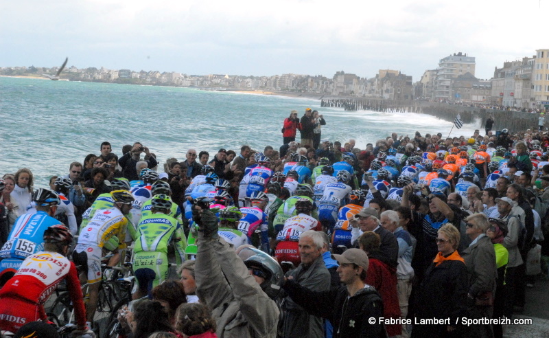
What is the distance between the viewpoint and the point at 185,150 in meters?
44.0

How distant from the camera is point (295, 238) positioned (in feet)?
23.2

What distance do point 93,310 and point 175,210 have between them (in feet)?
5.30

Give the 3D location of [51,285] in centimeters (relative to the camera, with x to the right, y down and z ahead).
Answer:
(-182, 95, 526)

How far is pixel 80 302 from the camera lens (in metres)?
5.52

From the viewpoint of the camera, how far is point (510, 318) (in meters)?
8.59

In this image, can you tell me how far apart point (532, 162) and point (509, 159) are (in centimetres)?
259

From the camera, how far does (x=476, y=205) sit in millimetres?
10633

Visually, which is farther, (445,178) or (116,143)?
(116,143)

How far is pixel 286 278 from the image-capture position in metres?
4.90

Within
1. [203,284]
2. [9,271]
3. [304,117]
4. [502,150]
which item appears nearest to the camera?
[203,284]

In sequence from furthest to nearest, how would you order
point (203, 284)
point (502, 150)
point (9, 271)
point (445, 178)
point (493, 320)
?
1. point (502, 150)
2. point (445, 178)
3. point (493, 320)
4. point (9, 271)
5. point (203, 284)

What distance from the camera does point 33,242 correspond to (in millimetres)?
6324

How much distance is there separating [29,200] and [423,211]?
590 centimetres

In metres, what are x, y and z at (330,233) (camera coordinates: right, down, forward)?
(0.91, 1.04, 10.42)

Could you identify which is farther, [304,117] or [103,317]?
[304,117]

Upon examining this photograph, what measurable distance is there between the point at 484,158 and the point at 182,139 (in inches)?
1471

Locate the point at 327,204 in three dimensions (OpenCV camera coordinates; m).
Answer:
(0.86, 0.57, 10.34)

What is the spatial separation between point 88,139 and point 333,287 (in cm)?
4402

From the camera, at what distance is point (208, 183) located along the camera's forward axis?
1119cm

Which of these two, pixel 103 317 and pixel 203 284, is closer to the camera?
pixel 203 284

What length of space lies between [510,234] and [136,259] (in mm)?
4905

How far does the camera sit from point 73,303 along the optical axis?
5504 mm
